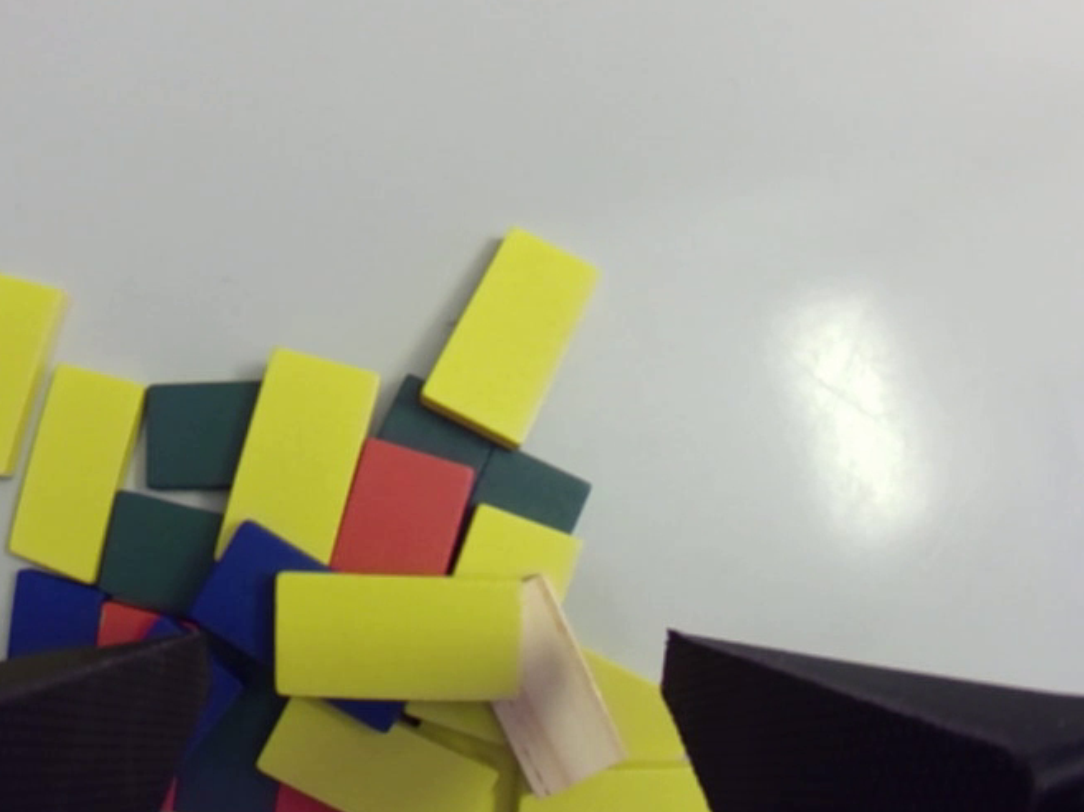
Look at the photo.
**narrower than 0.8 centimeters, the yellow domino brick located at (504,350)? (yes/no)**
No

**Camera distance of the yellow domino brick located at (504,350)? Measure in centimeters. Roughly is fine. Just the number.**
14

